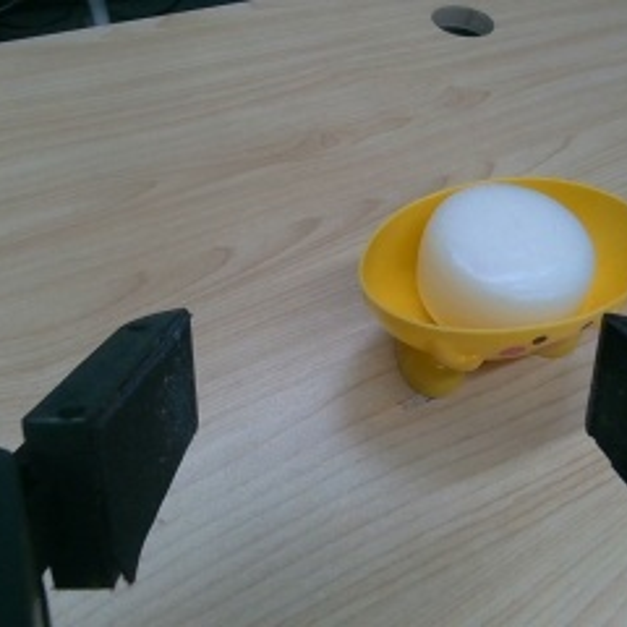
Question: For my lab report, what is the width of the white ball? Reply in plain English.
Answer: Best guess: 65mm.

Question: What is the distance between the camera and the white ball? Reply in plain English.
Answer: 206mm or so.

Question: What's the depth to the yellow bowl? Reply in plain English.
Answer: The yellow bowl sits about 204mm away.

